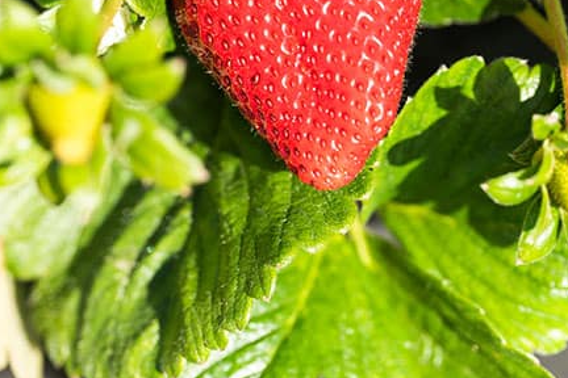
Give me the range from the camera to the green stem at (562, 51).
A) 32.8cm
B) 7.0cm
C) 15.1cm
A
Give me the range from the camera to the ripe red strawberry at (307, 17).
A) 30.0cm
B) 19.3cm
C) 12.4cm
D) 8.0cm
A
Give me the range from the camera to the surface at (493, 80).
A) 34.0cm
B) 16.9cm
A
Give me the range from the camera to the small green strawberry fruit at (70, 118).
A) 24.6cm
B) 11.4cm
A
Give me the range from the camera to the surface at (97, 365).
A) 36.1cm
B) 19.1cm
A
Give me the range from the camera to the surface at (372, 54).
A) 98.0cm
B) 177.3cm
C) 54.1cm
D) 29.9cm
D
